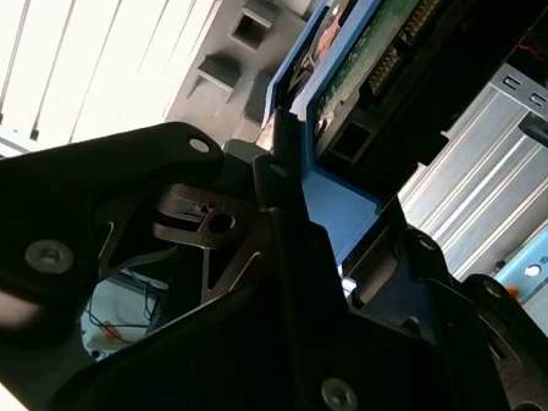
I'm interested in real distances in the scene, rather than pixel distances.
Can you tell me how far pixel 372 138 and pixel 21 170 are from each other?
83 millimetres

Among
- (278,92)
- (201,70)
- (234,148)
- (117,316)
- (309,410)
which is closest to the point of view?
(309,410)

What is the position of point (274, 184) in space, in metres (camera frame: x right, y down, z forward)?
(0.000, -0.005, 0.109)

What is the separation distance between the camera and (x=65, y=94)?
0.514 metres

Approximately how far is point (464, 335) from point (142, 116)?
48.1cm

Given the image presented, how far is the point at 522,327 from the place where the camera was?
0.361ft

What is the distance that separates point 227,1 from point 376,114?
0.366m

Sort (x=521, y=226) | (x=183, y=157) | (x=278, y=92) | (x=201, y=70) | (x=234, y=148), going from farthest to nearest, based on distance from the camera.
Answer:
(x=521, y=226)
(x=201, y=70)
(x=278, y=92)
(x=234, y=148)
(x=183, y=157)

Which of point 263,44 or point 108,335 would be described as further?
point 108,335

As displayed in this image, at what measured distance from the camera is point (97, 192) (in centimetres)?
8.6

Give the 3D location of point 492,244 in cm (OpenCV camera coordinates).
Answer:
(26.3, 4.7, 57.1)

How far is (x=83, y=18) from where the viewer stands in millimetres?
471

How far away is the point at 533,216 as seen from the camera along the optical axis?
1.788ft

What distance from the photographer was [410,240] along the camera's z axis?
0.125 metres

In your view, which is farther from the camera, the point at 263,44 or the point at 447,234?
the point at 447,234

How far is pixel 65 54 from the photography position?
0.491 m

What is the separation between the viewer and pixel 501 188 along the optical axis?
0.530 meters

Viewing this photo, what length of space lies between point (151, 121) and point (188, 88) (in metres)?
0.063

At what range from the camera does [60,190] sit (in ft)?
0.272

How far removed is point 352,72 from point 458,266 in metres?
0.512

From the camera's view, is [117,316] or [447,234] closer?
[447,234]

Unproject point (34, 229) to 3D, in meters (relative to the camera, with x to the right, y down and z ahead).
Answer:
(-0.036, 0.004, 0.074)

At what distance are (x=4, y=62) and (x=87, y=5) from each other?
4.50 inches
